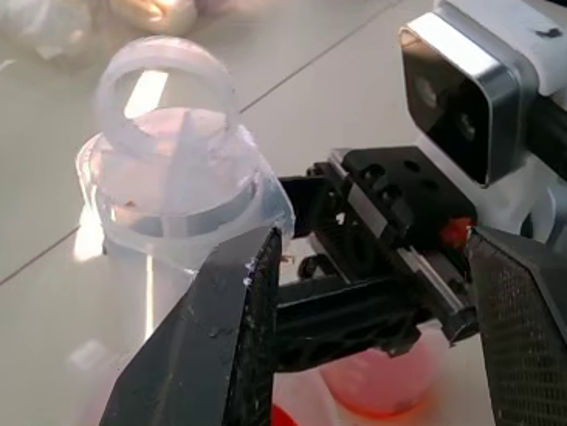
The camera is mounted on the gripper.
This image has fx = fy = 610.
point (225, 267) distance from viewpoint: 8.3 cm.
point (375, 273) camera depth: 19.3 cm.
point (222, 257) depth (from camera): 8.7 cm.
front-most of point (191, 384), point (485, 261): Point (191, 384).
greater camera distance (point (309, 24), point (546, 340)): Point (309, 24).
